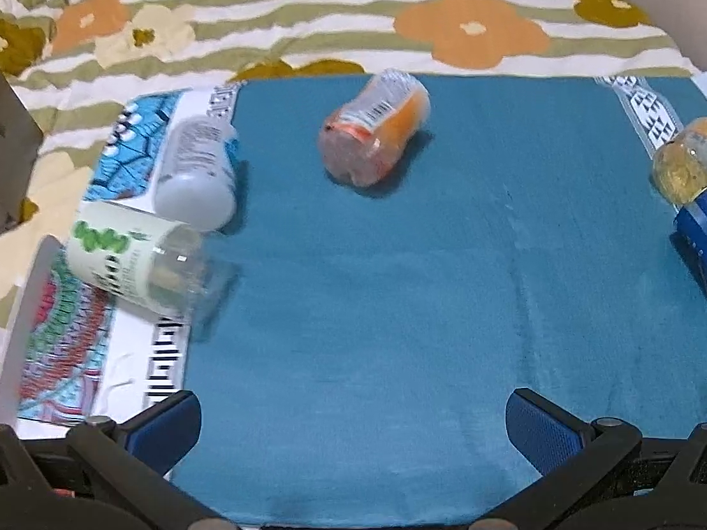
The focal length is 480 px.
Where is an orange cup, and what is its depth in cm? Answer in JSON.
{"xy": [376, 134], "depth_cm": 31.5}
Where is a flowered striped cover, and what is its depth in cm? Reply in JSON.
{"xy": [363, 4], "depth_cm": 83.0}
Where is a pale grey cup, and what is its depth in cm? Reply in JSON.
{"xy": [201, 166], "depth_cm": 30.3}
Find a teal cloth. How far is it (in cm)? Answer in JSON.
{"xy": [395, 303], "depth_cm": 30.7}
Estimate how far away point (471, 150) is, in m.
0.373
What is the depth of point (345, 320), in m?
0.303
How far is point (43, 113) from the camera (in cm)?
76.5
